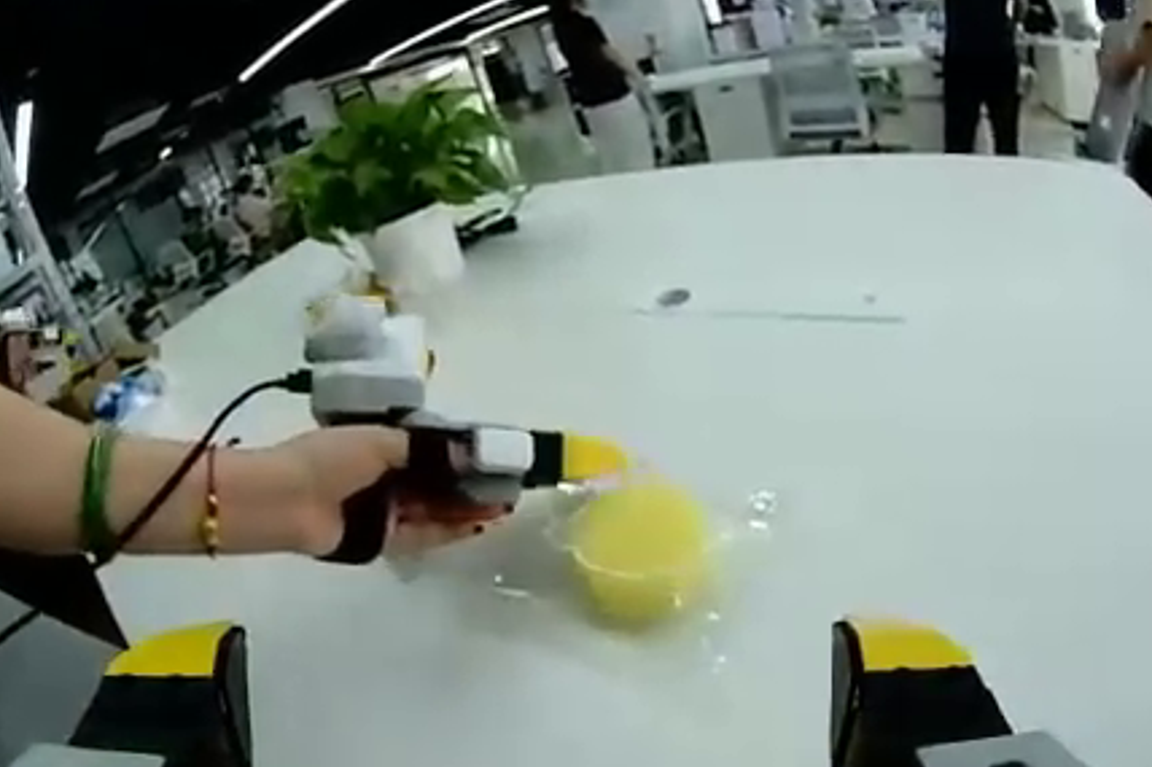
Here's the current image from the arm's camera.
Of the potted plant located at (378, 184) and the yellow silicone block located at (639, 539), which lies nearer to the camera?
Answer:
From the camera's viewpoint, the closer of the potted plant located at (378, 184) and the yellow silicone block located at (639, 539) is the yellow silicone block.
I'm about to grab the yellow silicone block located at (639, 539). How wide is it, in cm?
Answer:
The breadth of the yellow silicone block located at (639, 539) is about 7.4 cm.
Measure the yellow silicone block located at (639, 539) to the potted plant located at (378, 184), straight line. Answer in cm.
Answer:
A straight line from the yellow silicone block located at (639, 539) to the potted plant located at (378, 184) would be 61.2 cm long.
